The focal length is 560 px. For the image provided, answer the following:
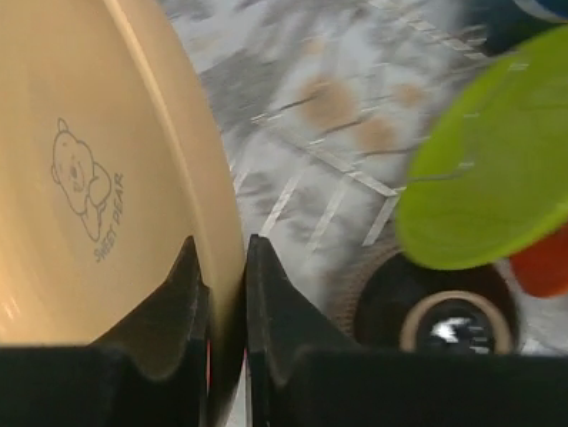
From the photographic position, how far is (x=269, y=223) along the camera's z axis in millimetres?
380

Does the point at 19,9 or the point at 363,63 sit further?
the point at 363,63

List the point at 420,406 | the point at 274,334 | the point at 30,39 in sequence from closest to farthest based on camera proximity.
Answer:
the point at 420,406 → the point at 274,334 → the point at 30,39

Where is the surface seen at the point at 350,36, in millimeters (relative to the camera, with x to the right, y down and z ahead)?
(46, -124, 389)

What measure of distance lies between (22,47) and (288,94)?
228 mm

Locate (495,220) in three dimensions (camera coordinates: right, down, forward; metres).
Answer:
(0.099, 0.003, 0.272)

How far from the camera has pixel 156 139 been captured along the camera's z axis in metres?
0.146

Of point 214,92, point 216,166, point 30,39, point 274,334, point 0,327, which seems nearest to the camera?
point 274,334

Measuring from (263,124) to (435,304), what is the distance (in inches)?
6.47

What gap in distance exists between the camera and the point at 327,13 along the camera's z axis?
388 millimetres

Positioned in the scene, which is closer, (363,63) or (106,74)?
(106,74)

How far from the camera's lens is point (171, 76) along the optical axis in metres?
0.106

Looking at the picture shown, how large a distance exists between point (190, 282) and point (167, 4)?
0.320 metres

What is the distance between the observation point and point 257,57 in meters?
0.383

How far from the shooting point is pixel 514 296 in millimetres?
321

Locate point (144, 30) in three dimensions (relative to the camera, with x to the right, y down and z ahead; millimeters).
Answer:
(-27, -36, 106)

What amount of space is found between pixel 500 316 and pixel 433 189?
78 mm

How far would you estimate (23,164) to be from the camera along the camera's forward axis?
200 millimetres

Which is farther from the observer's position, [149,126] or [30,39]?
[30,39]

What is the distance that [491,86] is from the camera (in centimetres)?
33.8

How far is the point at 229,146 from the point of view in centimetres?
37.9

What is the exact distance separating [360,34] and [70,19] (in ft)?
0.890
